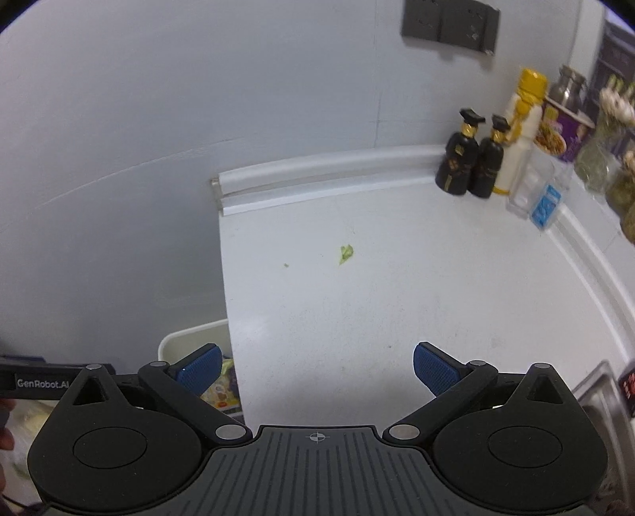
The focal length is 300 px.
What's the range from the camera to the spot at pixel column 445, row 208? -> It's 46.1 centimetres away.
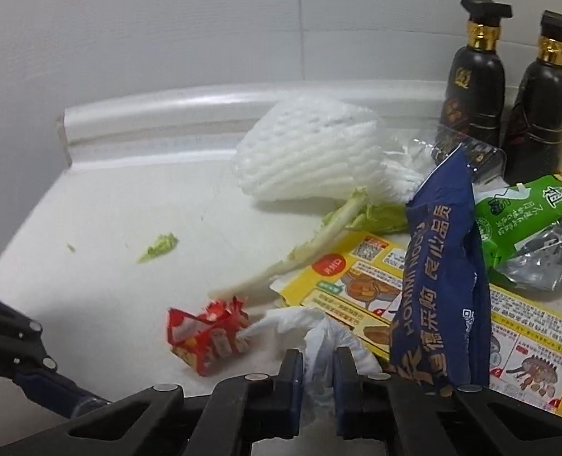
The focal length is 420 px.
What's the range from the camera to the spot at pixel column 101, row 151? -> It's 40.1 centimetres away.
